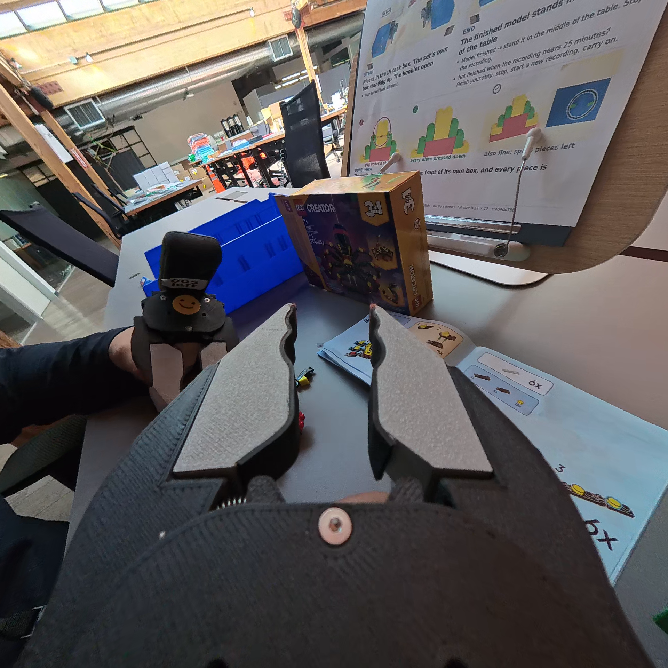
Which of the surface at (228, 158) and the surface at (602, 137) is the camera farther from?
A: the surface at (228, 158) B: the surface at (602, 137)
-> A: the surface at (228, 158)
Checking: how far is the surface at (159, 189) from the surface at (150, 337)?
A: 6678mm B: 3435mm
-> B: 3435mm
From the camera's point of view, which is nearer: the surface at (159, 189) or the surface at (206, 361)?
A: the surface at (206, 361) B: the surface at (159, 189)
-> A: the surface at (206, 361)
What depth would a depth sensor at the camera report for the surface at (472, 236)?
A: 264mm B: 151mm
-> A: 264mm
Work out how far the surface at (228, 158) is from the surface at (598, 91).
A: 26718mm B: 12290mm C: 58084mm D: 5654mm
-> D: 5654mm
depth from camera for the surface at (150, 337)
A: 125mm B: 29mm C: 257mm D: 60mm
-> C: 257mm
